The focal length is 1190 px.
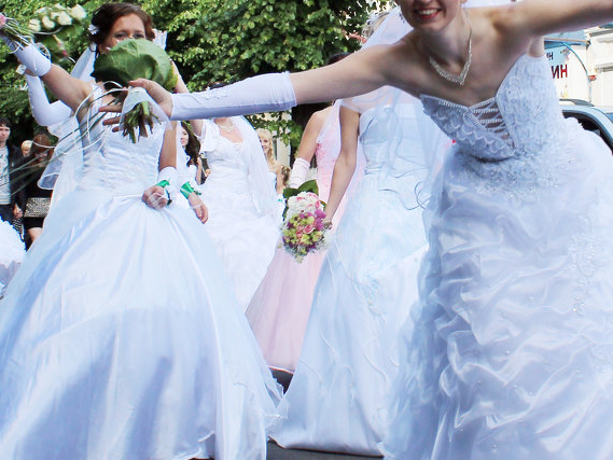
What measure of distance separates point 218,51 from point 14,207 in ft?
45.3

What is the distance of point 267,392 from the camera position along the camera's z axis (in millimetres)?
5780

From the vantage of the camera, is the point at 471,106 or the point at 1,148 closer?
the point at 471,106

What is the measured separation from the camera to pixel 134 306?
17.3ft

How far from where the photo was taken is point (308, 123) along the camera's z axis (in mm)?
8200

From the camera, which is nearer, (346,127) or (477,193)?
(477,193)

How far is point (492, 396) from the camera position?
13.1ft

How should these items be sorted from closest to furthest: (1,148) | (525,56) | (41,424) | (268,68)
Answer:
(525,56)
(41,424)
(1,148)
(268,68)

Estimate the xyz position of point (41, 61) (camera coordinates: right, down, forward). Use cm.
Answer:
(-120, -76, 536)

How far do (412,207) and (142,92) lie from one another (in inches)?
116

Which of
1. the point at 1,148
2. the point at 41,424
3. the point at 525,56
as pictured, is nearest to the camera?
the point at 525,56

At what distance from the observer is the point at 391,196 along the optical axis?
6.85 metres

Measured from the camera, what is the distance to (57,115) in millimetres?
5691

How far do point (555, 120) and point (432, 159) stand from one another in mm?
990

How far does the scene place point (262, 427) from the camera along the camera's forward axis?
5.62 meters

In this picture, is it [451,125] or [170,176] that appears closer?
[451,125]

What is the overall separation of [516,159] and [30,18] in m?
2.69

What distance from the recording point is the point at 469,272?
4.19 metres

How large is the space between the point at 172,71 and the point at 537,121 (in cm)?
168

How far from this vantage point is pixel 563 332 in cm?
401

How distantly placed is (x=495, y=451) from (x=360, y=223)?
113 inches

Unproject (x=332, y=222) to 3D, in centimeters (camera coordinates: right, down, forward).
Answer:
(16, -5, 733)

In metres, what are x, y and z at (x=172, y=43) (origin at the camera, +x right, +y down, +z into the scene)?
(-3.74, -5.21, 33.31)
